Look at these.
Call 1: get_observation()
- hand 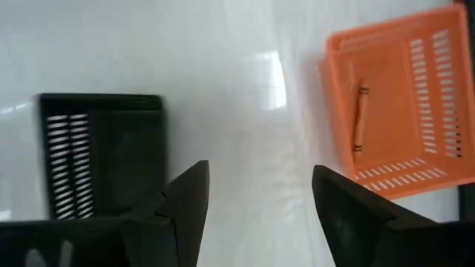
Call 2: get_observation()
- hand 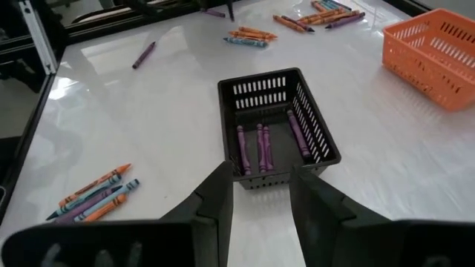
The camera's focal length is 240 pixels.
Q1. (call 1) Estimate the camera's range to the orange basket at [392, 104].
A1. 0.250 m

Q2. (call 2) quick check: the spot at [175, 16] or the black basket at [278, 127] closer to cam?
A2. the black basket at [278, 127]

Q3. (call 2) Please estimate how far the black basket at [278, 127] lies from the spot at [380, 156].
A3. 0.129 m

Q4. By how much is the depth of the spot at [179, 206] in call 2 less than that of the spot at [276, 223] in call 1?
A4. 0.207 m

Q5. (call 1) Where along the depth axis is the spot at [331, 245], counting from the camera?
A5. 0.087 m

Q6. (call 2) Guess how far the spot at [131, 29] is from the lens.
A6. 0.592 m

